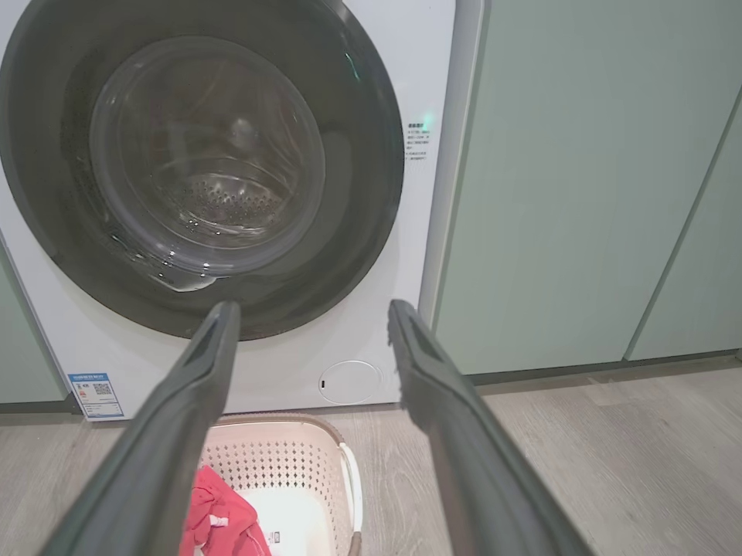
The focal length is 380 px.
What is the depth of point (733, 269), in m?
0.672
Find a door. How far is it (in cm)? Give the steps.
Pixel: (366, 155)
Opposite edges: (5, 169), (403, 169)
Apparent size = 403 - 5 = 398 px
Physical size ≈ 47.6 cm
Distance = focal length × physical size / apparent size = 380 × 47.6 / 398 = 45.4 cm
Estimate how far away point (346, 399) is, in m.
0.717
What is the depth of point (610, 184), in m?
0.560
